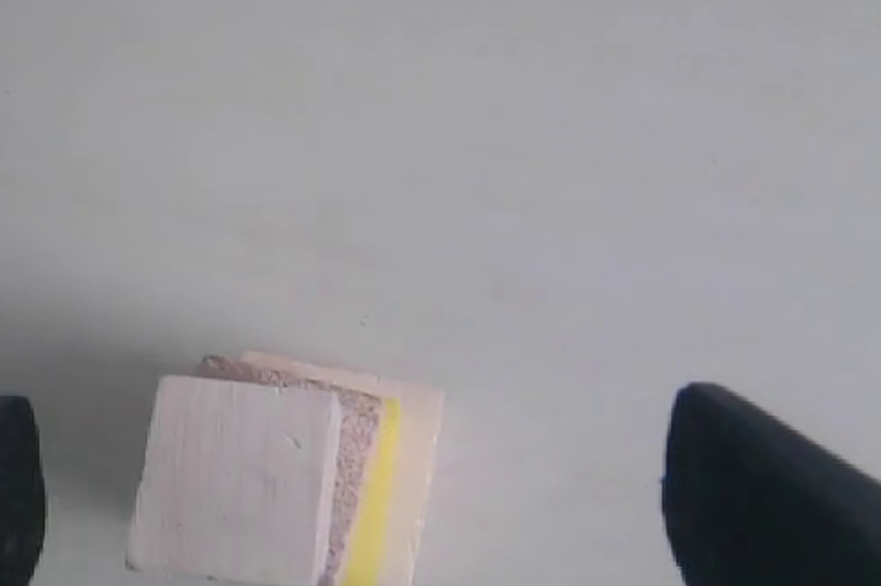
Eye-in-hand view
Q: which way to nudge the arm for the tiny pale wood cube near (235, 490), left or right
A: left
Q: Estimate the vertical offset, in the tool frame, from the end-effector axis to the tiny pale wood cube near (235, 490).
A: down 47mm
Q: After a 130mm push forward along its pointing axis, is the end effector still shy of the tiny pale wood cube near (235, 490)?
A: no
